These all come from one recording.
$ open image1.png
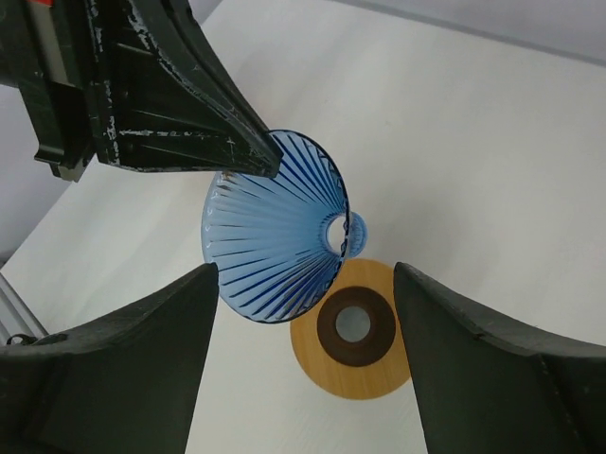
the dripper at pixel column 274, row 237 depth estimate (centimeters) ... 22
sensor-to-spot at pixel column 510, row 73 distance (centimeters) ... 48
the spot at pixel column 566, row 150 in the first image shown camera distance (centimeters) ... 42
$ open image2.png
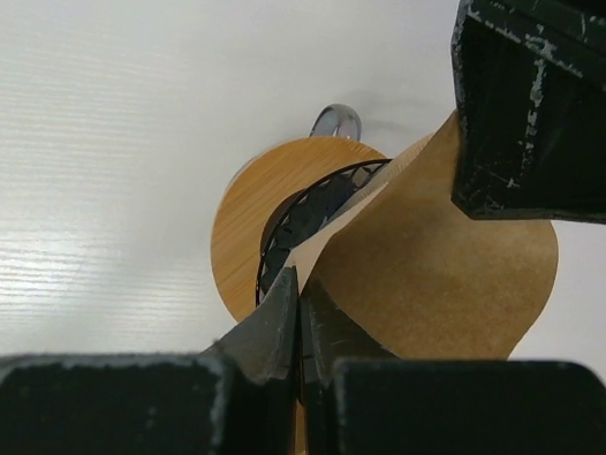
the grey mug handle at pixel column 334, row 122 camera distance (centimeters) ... 30
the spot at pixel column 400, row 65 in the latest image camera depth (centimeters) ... 34
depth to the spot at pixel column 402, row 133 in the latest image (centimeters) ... 35
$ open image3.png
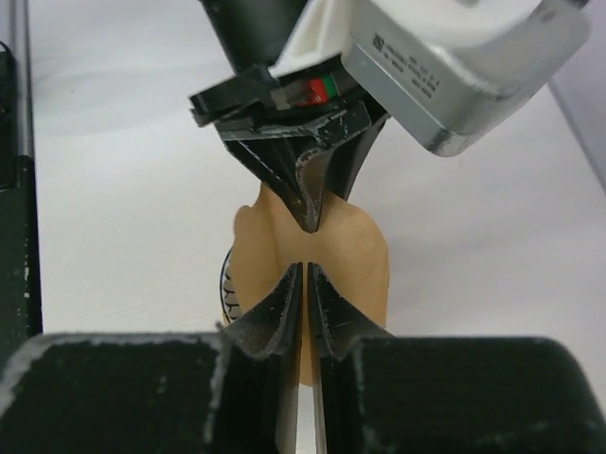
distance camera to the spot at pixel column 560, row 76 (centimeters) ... 52
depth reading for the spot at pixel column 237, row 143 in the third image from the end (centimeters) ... 18
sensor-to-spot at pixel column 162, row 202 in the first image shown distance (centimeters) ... 58
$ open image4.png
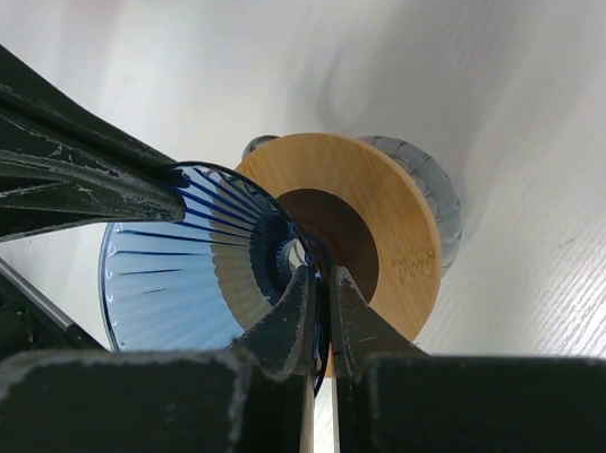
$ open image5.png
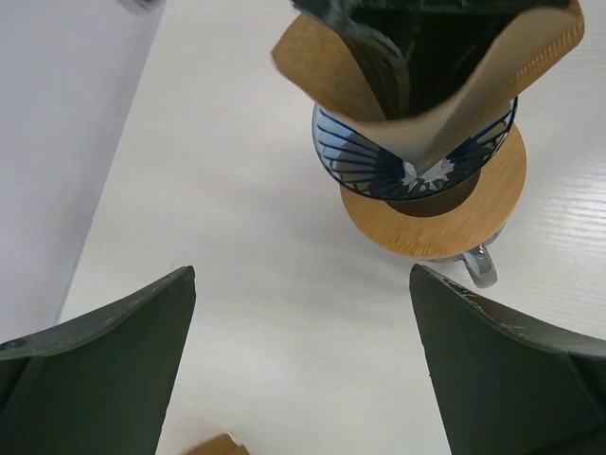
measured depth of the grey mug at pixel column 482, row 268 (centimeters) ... 26
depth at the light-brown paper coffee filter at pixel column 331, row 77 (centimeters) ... 17
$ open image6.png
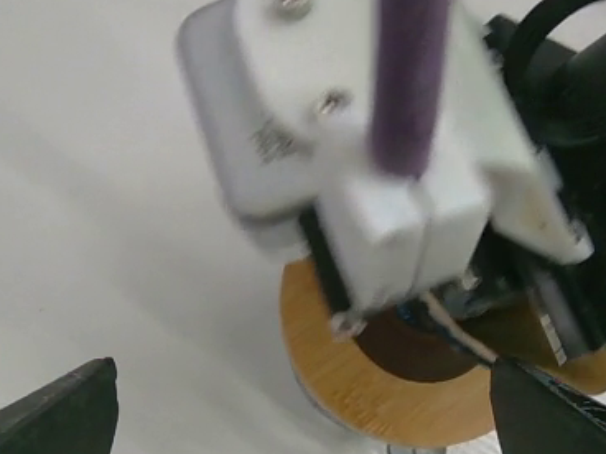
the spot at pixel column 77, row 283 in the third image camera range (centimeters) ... 41
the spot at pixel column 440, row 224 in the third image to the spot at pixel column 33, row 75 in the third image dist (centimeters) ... 57
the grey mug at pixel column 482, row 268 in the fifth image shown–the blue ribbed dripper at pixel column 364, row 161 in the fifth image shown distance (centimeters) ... 13
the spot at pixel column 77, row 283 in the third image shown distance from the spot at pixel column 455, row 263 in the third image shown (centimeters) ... 43
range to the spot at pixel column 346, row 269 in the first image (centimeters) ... 34
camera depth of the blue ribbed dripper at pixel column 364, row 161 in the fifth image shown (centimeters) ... 20
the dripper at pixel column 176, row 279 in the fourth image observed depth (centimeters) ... 19
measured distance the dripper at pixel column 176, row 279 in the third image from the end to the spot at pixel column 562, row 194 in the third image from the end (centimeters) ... 21
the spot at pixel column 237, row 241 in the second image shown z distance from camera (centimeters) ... 23
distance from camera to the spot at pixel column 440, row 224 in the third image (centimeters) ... 45
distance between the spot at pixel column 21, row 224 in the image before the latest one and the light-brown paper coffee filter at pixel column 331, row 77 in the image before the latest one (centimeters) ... 46
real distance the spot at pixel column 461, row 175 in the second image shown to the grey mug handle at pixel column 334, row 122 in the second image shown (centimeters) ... 16
